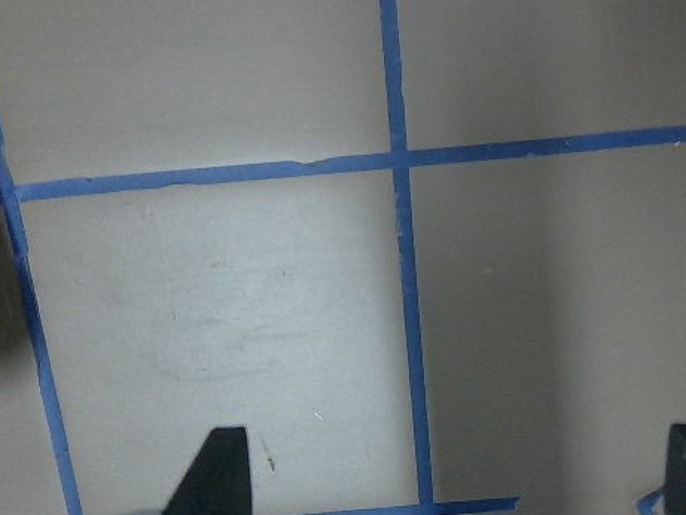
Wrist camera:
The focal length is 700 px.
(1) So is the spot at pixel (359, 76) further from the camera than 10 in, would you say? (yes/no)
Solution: yes
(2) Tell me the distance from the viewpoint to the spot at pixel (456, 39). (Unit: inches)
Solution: 15.6 in
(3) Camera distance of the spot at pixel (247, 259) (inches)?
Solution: 17.0 in
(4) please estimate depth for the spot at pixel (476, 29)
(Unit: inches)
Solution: 15.5 in
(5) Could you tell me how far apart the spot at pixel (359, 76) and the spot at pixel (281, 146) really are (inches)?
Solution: 2.4 in
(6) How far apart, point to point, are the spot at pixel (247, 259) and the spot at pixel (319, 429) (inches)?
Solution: 4.7 in
